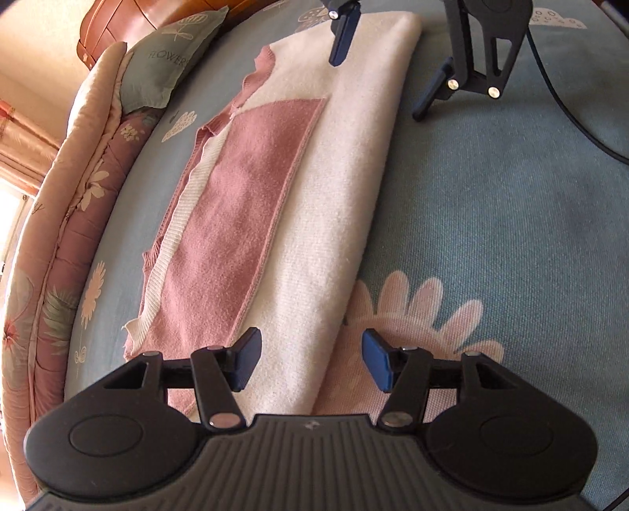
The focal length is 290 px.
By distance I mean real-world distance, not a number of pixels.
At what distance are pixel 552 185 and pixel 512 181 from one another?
23mm

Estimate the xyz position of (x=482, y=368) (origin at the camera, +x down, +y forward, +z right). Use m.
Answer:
(0.034, 0.081, 0.057)

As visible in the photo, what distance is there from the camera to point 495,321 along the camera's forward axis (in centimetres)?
10.9

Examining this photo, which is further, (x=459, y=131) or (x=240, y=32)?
(x=240, y=32)

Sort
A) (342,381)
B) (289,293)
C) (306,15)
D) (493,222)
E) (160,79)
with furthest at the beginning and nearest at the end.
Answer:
(160,79) > (306,15) > (289,293) > (342,381) > (493,222)

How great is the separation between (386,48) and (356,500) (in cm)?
27.5

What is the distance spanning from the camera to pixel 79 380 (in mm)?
472

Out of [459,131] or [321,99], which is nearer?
[459,131]

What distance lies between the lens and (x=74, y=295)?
0.69 meters

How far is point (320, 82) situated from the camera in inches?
9.11

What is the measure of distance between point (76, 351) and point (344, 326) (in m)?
0.75

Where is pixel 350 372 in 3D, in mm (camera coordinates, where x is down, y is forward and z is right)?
(55, 142, 20)

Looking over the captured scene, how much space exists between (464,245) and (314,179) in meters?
0.11

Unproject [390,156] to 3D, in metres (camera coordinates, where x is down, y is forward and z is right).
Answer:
(-0.069, 0.173, 0.050)

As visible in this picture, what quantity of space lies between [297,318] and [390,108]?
14.9cm

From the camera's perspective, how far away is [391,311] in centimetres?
14.0

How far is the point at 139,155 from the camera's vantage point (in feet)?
2.32

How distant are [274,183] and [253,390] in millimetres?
147

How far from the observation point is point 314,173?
7.66 inches

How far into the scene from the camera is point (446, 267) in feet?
0.43

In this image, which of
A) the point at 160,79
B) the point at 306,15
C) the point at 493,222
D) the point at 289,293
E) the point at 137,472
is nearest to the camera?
the point at 137,472

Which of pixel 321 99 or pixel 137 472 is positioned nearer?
pixel 137 472

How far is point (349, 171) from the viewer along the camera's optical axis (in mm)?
173
